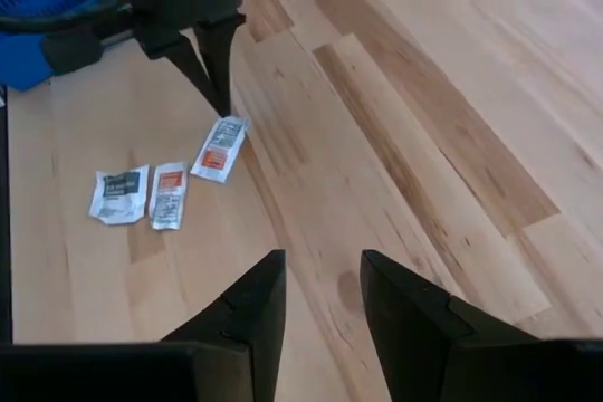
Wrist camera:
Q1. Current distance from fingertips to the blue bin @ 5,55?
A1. 41.6 centimeters.

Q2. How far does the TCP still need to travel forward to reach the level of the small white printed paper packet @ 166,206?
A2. 18.3 centimeters.

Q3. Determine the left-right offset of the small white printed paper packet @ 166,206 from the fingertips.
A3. Left: 11.5 centimeters.

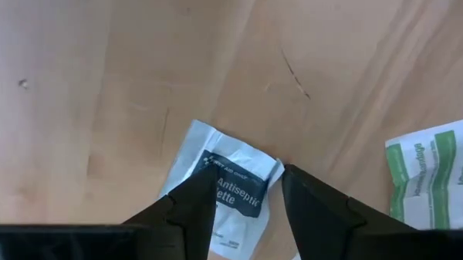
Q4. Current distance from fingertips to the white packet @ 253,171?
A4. 0.4 centimeters.

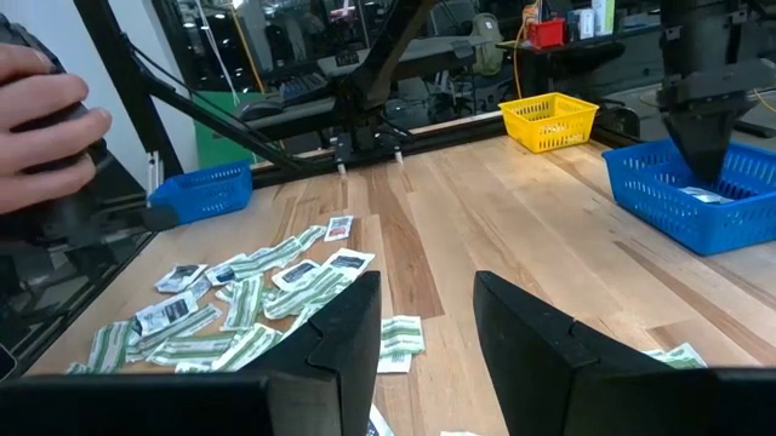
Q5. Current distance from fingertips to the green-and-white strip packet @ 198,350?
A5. 31.9 centimeters.

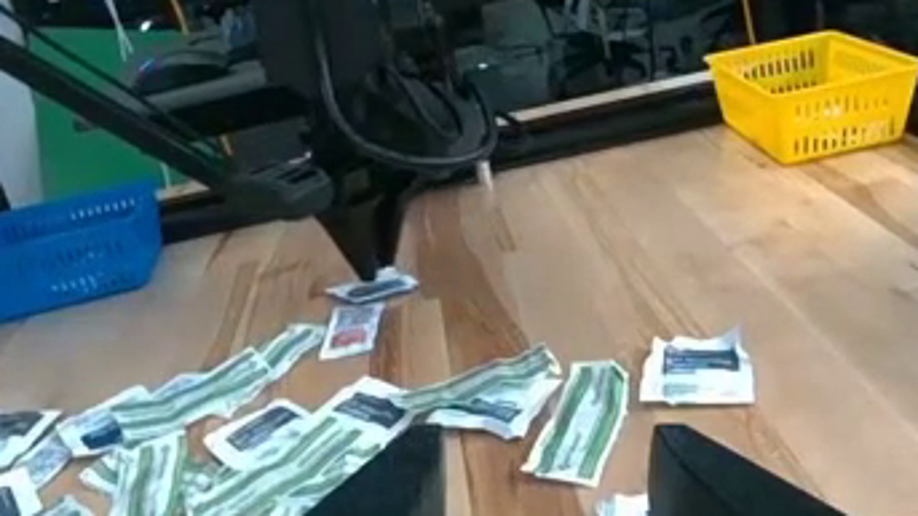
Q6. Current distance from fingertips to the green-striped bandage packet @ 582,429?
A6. 28.0 centimeters.

